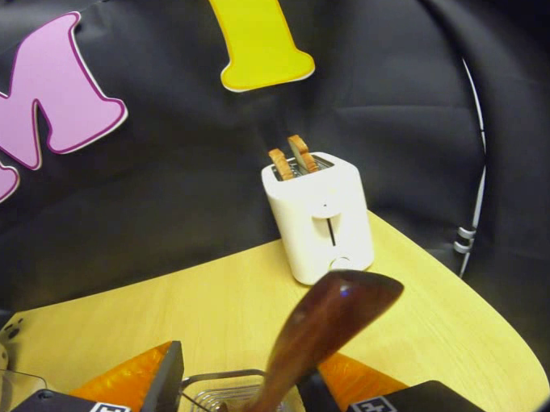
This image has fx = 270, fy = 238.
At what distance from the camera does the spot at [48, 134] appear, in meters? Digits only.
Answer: 0.286
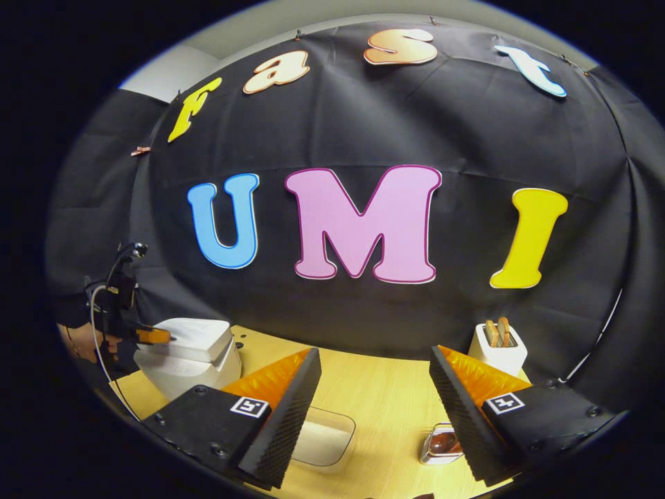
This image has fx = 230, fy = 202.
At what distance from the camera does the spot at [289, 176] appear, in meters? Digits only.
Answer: 0.519
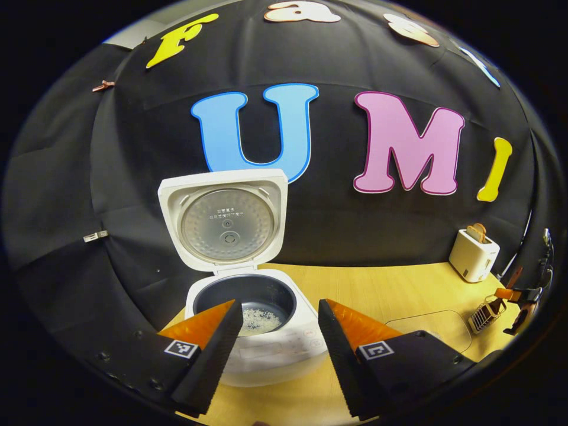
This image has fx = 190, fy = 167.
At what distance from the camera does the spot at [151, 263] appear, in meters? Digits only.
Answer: 0.608
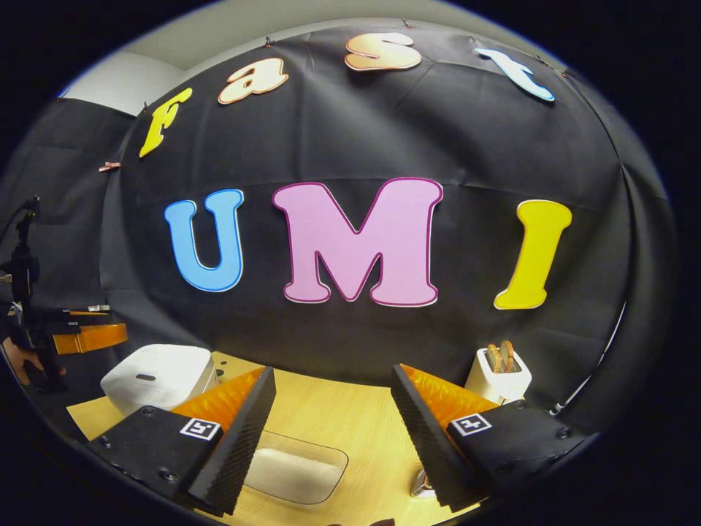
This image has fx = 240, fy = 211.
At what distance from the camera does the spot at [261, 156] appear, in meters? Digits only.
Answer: 0.476
